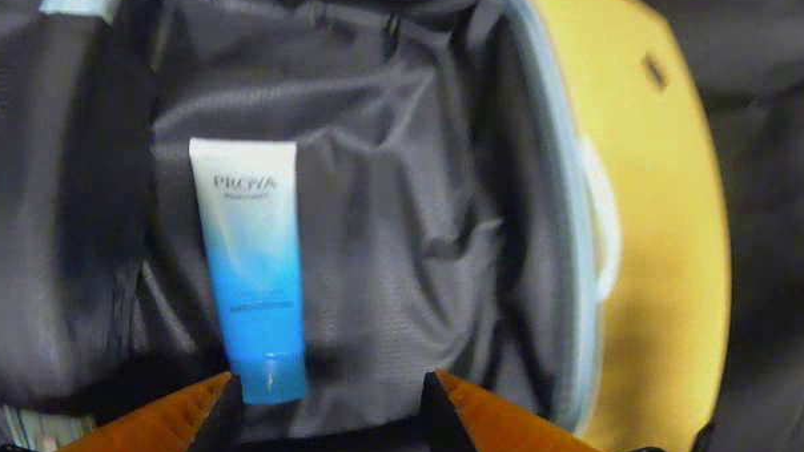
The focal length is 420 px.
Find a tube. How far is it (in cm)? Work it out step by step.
Position in the image: (244, 168)
Opposite edges: (210, 272), (299, 267)
Size in pixels = √((299 - 210)² + (272 - 267)²) = 89 px
Physical size ≈ 3.6 cm
Depth = focal length · physical size / size in pixels = 420 · 3.6 / 89 = 17.0 cm
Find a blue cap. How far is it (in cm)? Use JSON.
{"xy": [273, 374], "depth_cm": 15.6}
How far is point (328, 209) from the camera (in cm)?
19.7
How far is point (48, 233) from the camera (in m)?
0.094
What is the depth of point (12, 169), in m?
0.093
